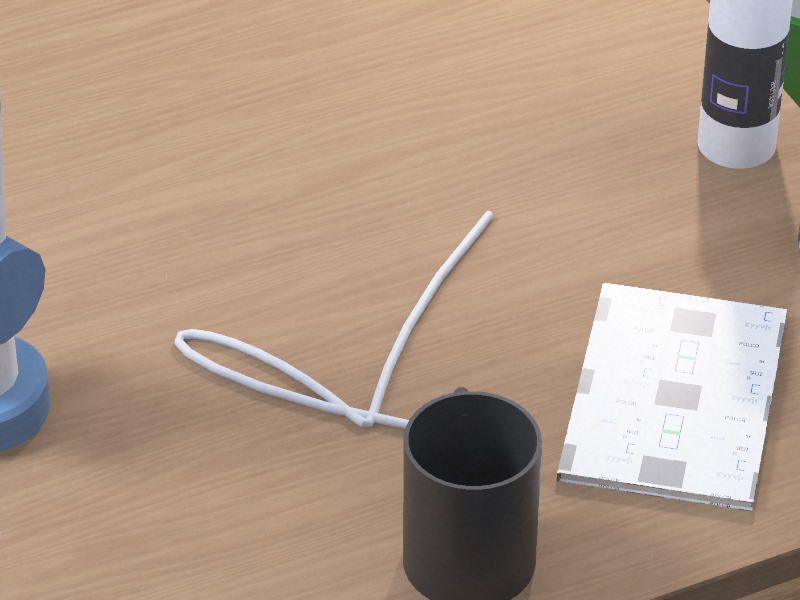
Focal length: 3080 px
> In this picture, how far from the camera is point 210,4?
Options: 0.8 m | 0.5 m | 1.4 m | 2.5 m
2.5 m
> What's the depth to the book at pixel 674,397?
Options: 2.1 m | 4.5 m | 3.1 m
2.1 m
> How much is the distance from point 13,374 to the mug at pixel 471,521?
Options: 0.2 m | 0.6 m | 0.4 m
0.4 m
